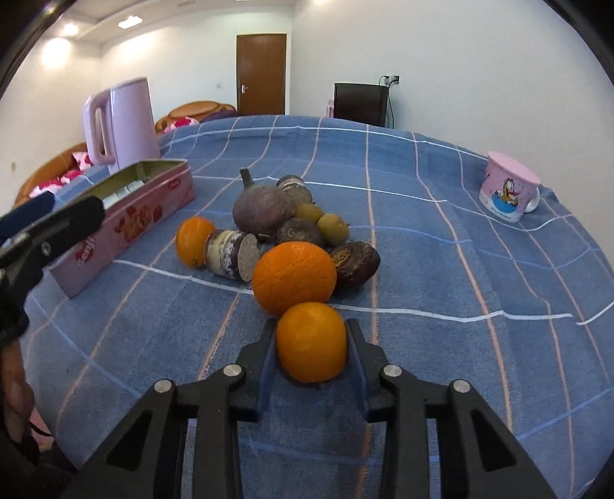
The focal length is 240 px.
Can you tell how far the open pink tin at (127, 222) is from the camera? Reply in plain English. 178 mm or so.
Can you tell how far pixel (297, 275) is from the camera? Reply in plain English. 116 mm or so.
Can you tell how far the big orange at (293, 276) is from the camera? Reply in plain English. 115 mm or so.
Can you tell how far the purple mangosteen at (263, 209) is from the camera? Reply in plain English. 171 mm or so.
